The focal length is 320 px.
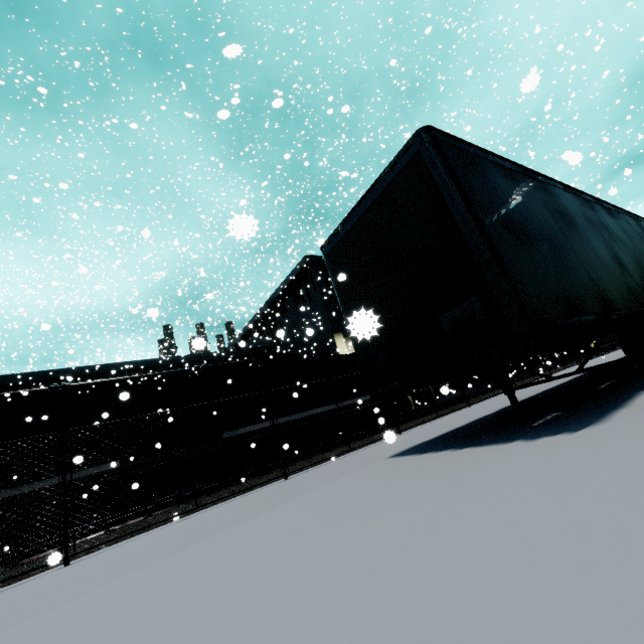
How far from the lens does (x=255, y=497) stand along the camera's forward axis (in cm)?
628

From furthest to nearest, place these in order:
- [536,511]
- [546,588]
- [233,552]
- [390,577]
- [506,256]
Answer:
[506,256], [233,552], [536,511], [390,577], [546,588]

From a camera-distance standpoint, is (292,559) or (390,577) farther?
(292,559)

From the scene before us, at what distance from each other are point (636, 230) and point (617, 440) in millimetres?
8885

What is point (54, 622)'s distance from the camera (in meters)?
2.14

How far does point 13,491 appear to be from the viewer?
8.93m

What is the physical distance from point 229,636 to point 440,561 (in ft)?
3.02

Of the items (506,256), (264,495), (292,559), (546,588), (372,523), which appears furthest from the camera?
(264,495)

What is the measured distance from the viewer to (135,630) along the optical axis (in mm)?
1638

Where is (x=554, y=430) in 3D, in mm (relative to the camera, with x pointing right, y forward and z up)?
(2320, 3207, -1077)

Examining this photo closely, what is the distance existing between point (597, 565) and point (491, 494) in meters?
0.94

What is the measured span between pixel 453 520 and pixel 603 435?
1647 mm

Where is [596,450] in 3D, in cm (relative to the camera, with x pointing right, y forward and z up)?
(189, 221, -88)

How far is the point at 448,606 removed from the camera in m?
1.07

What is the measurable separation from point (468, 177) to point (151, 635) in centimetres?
480

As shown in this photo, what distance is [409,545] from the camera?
5.29 feet

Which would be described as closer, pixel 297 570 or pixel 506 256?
pixel 297 570

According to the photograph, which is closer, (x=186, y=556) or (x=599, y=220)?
(x=186, y=556)

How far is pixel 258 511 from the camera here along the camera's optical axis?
5.70 m

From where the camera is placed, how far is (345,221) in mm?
5344

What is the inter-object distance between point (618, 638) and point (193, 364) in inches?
1273

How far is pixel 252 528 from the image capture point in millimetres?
3016

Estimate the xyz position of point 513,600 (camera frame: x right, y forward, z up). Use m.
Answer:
(0.59, 1.00, -0.86)
